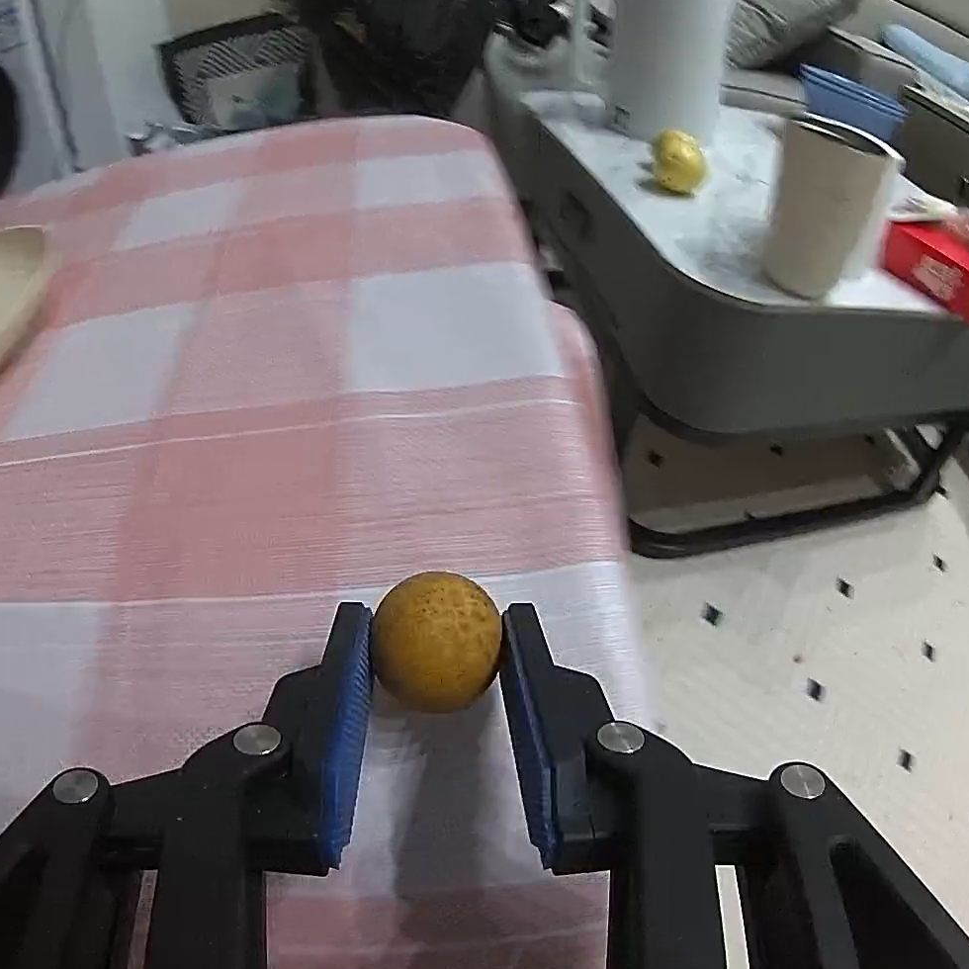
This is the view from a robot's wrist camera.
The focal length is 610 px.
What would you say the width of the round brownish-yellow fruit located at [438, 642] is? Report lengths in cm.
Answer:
2.3cm
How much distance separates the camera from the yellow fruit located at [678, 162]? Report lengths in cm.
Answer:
45.8cm
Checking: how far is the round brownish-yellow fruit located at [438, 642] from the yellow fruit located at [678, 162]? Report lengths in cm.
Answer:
52.1cm
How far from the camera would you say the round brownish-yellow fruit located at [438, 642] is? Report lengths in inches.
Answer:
3.9in
